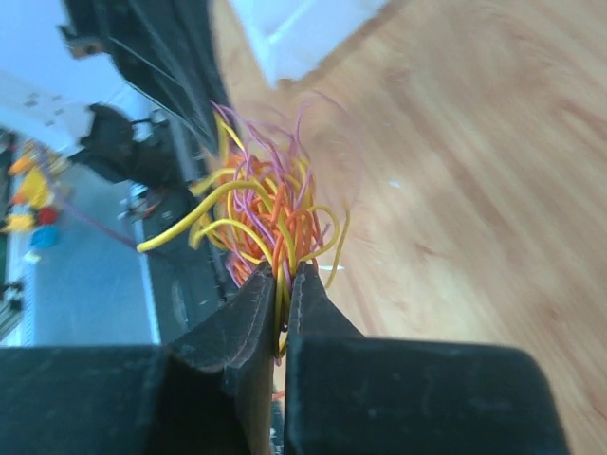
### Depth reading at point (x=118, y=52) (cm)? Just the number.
20.6

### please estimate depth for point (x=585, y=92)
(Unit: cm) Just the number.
32.5

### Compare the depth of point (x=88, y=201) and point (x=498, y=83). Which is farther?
point (x=88, y=201)

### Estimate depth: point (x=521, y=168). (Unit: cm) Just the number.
33.9

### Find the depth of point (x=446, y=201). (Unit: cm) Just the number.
36.9

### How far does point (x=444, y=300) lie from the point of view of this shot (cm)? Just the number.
34.7

